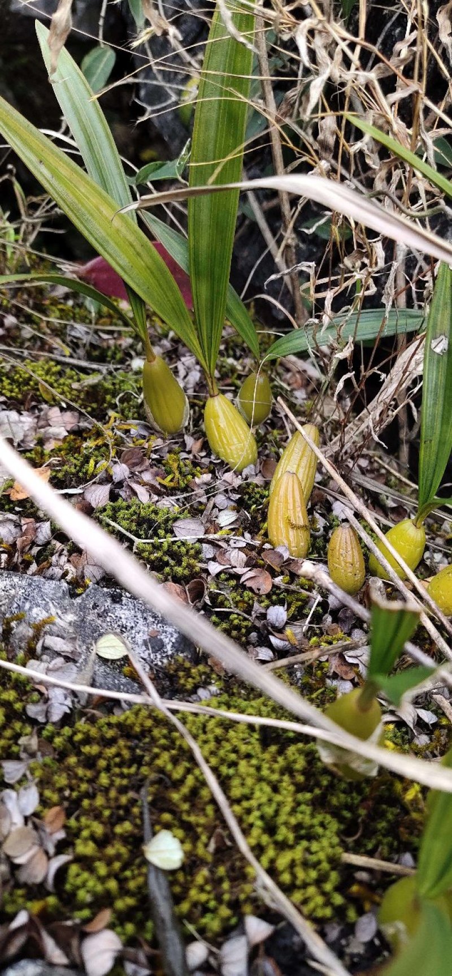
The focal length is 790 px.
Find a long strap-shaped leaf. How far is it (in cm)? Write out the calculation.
Pixel: (91, 141)
Opposite edges: (38, 21), (147, 334)
Span in the image = √((147 − 38)² + (334 − 21)²) = 331 px
Real span ≈ 13.9 cm
Depth = focal length × real span / span in the image = 790 × 13.9 / 331 = 33.2 cm
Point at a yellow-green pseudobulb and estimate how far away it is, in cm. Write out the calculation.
Pixel: (356, 727)
Opposite edges: (347, 779), (359, 688)
Span in the image = √((359 − 347)² + (779 − 688)²) = 92 px
Real span ≈ 2.8 cm
Depth = focal length × real span / span in the image = 790 × 2.8 / 92 = 24.0 cm
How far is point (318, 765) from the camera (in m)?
0.262
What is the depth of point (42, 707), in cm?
26.9
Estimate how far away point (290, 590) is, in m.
0.330
